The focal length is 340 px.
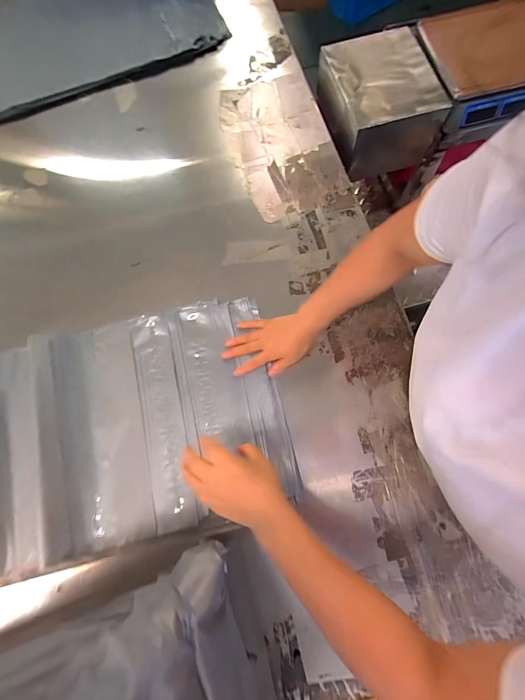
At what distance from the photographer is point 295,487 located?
55.3 cm

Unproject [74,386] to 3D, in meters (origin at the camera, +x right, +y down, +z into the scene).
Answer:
(-0.315, 0.061, 0.582)

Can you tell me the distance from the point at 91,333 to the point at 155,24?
2.568 ft

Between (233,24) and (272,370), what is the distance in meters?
1.044

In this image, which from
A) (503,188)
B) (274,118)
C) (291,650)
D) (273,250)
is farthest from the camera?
(274,118)

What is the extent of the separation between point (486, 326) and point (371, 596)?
281 mm

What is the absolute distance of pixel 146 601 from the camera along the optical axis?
0.296 metres

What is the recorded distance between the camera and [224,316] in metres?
0.630

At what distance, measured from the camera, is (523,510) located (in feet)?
0.841

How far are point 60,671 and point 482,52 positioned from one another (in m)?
1.352

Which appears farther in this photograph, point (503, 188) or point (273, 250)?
point (273, 250)

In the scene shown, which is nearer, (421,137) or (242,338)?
(242,338)

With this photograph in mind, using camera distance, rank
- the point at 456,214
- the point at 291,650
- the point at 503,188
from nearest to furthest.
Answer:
the point at 503,188 → the point at 456,214 → the point at 291,650

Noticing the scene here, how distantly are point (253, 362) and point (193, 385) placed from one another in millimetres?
112

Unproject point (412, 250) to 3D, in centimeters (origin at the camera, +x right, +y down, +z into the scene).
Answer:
(18.6, -12.3, 42.1)

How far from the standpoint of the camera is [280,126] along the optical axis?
0.753 metres

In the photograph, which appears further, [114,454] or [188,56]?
[188,56]

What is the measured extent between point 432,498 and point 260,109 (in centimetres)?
84.3

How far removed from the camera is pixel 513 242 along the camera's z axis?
239mm

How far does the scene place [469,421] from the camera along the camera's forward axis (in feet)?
0.969

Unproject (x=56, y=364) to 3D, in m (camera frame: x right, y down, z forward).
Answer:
(-0.344, 0.024, 0.580)

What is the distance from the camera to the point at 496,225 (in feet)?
0.795

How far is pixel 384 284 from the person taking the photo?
0.474 metres
